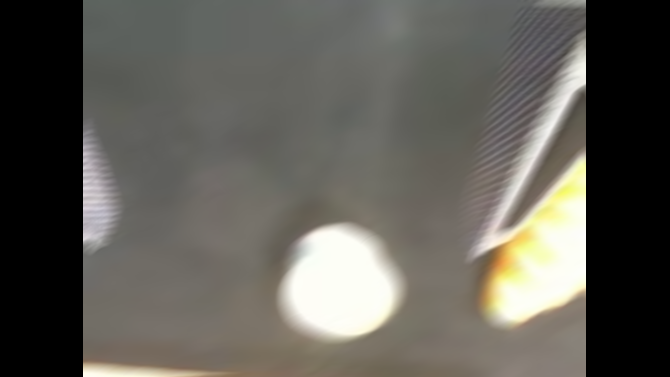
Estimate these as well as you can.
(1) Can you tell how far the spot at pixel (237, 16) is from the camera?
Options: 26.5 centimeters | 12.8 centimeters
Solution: 26.5 centimeters
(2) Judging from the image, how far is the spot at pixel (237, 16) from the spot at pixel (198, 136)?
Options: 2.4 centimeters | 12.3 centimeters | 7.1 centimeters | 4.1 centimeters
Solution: 7.1 centimeters
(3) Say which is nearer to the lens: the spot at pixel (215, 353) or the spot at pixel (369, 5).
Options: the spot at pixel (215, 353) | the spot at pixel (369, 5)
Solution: the spot at pixel (369, 5)
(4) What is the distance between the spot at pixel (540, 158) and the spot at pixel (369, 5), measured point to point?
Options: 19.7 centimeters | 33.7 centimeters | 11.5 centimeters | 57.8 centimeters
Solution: 19.7 centimeters
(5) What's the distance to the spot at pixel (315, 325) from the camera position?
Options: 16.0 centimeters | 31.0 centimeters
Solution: 31.0 centimeters
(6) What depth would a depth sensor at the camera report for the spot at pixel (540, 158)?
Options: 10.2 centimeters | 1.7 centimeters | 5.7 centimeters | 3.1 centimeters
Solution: 10.2 centimeters
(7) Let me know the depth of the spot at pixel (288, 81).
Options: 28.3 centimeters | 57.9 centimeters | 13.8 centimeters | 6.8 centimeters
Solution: 28.3 centimeters
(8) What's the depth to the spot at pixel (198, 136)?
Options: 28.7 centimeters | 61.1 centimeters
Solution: 28.7 centimeters
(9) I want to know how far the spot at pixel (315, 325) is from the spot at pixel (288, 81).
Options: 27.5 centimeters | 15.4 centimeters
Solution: 15.4 centimeters
